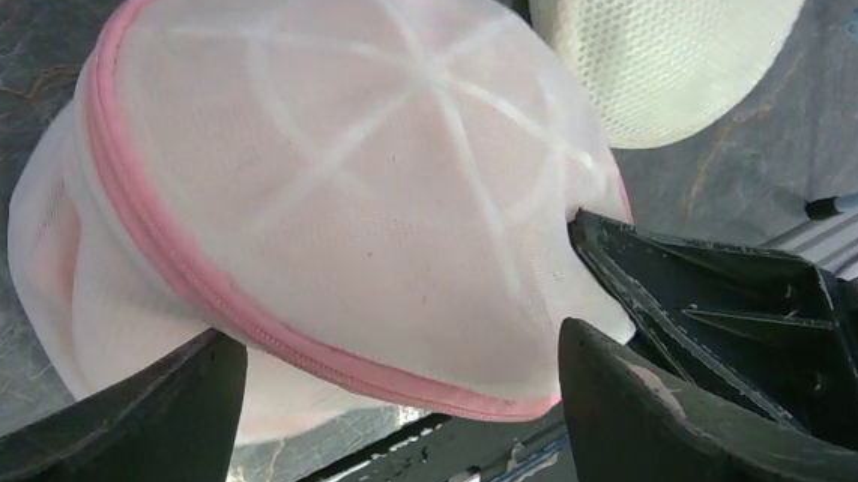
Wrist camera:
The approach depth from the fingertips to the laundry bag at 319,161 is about 2.8 cm.
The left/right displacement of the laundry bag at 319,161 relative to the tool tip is 1.7 cm left.
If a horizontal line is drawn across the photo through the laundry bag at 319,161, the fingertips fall below it.
